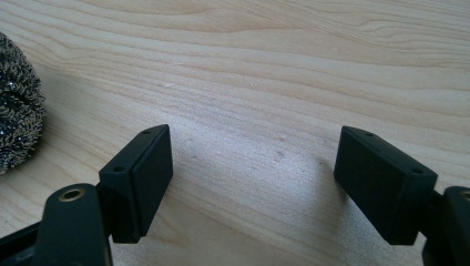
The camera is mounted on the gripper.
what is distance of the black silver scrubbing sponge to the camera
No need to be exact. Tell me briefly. In camera coordinates, the black silver scrubbing sponge has a depth of 9 cm.
